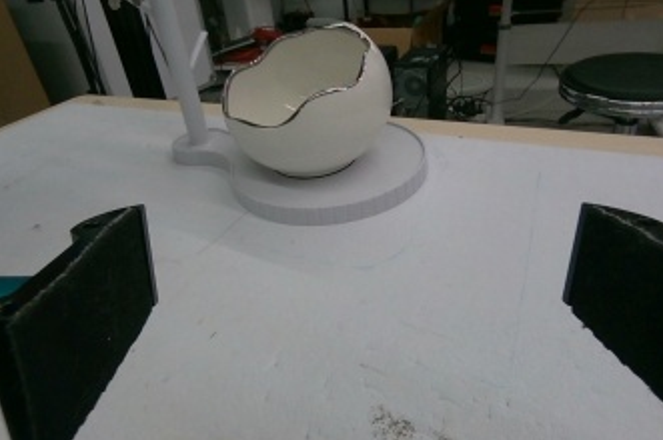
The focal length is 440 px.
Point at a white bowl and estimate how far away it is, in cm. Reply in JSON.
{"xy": [335, 113], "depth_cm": 29.2}
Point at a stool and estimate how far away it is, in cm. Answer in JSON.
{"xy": [629, 87], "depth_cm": 94.1}
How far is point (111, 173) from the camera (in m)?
0.437
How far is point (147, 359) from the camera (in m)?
0.232
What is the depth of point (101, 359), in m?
0.071
